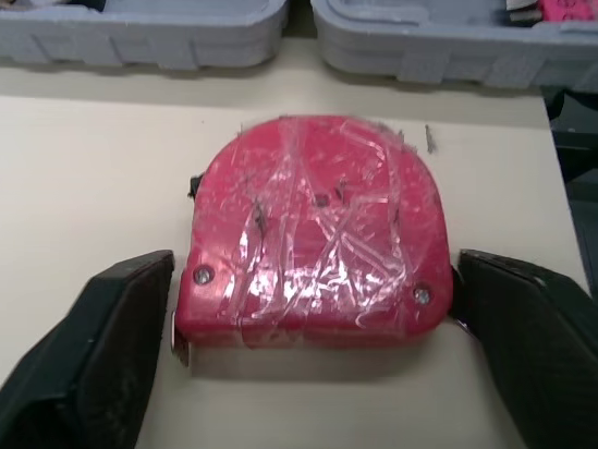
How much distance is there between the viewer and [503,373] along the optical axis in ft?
0.278

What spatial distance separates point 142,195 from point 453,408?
0.096m

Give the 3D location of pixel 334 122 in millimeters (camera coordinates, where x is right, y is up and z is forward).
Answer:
(9, 24, 102)

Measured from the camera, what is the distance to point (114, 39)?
126 mm

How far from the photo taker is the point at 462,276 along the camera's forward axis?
0.340 ft

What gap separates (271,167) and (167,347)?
0.048 metres

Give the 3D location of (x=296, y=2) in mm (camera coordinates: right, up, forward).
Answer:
(-1, 79, 151)

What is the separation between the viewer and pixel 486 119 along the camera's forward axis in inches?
5.16

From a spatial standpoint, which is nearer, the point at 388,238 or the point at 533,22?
the point at 388,238

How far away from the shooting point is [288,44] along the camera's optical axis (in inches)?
5.69

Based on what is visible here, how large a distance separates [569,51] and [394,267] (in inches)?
3.24

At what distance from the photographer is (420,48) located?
11.9 cm

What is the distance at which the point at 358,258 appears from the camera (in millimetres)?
86

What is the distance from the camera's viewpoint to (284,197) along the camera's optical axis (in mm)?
93

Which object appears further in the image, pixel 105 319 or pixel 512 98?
pixel 512 98

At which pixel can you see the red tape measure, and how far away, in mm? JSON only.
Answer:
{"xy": [312, 231], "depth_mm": 89}

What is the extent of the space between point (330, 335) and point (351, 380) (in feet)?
0.066

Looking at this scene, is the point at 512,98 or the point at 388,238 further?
the point at 512,98
